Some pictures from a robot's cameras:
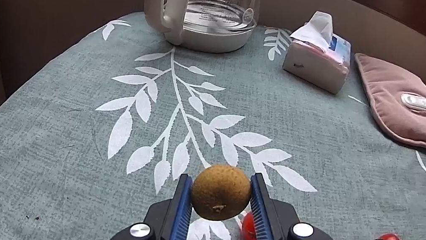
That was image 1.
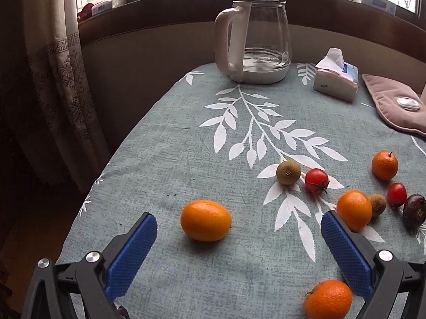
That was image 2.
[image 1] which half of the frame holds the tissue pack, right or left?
right

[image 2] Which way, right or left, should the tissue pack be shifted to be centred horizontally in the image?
left

